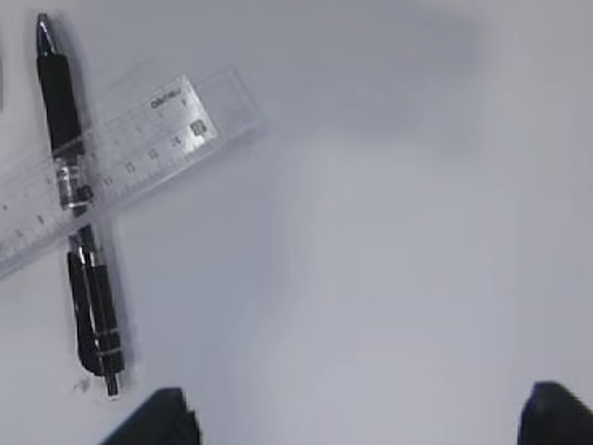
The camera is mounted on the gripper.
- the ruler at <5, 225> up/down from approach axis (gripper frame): down 4.6 centimeters
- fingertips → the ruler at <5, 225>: 22.8 centimeters
